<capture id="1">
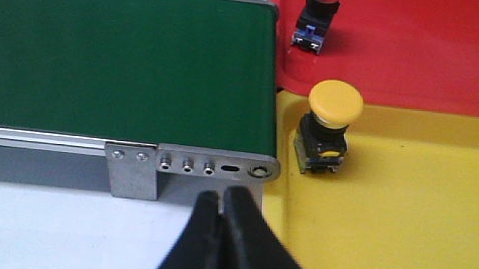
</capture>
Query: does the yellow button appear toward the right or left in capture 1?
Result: Right.
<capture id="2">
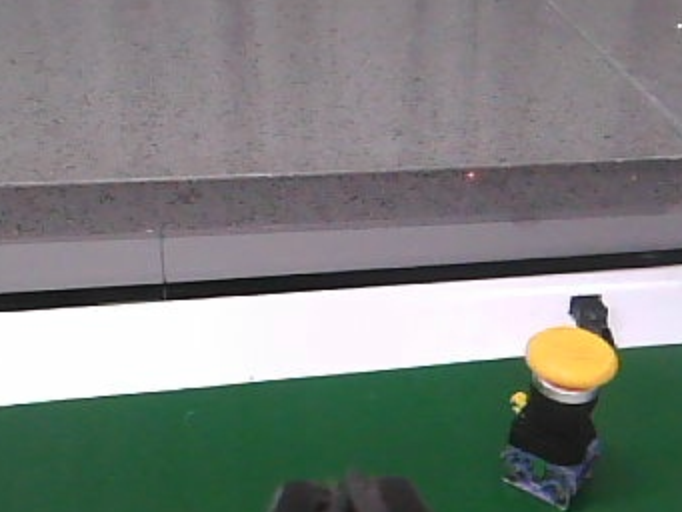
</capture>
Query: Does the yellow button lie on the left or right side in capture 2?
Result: Right.
